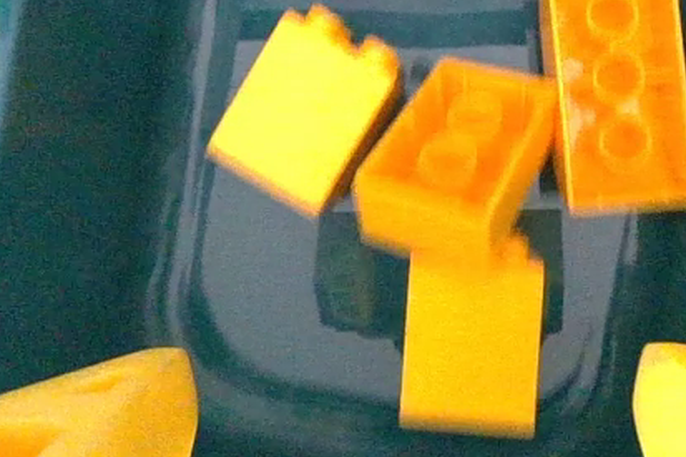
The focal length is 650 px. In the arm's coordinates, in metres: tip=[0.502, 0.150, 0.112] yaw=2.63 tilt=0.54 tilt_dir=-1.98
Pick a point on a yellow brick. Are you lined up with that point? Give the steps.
Yellow brick: at (474, 311)
Spot straight below the gripper: (427, 303)
Gap right in the image: about 0.011 m
Gap up in the image: about -0.002 m
Image right, in the arm's axes = (cos(yaw), sin(yaw)) = (cos(2.63), sin(2.63)) = (-0.872, 0.490)
Image up, in the arm's axes = (-sin(yaw), cos(yaw)) = (-0.490, -0.872)
Move = gap right * image right + gap up * image up = 0.011 * (-0.872, 0.490) + (-0.002) * (-0.490, -0.872) = (-0.009, 0.007) m
Goal = tip + move = (0.502, 0.150) + (-0.009, 0.007) = (0.493, 0.157) m
Length of the move = sqrt((-0.009)^2 + 0.007^2) = 0.011 m
Lined up (within 0.02 m)? 0.011 < 0.02, so yes
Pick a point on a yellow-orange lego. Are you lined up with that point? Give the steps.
Yellow-orange lego: at (612, 37)
Spot straight below the gripper: (427, 303)
Gap right in the image: about 0.047 m
Gap up in the image: about 0.064 m
Image right, in the arm's axes = (cos(yaw), sin(yaw)) = (cos(2.63), sin(2.63)) = (-0.872, 0.490)
Image up, in the arm's axes = (-sin(yaw), cos(yaw)) = (-0.490, -0.872)
Move = gap right * image right + gap up * image up = 0.047 * (-0.872, 0.490) + 0.064 * (-0.490, -0.872) = (-0.072, -0.033) m
Goal = tip + move = (0.502, 0.150) + (-0.072, -0.033) = (0.430, 0.117) m
Length of the move = sqrt((-0.072)^2 + (-0.033)^2) = 0.079 m
Lined up (within 0.02 m)? 0.079 >= 0.02, so no
